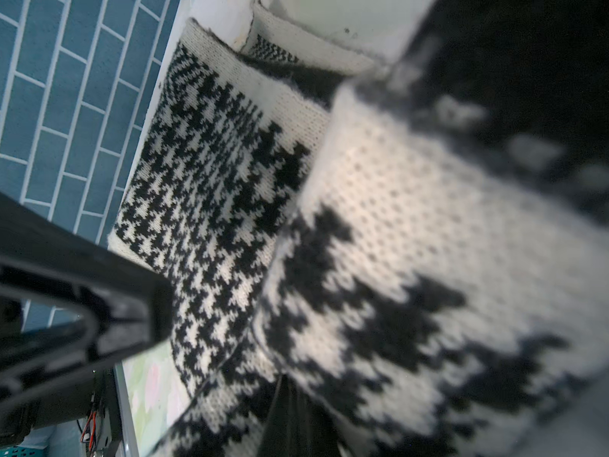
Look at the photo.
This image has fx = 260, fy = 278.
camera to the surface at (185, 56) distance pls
22.4 cm.
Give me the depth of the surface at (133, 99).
47.5 cm.
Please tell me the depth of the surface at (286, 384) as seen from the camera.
8.1 cm.
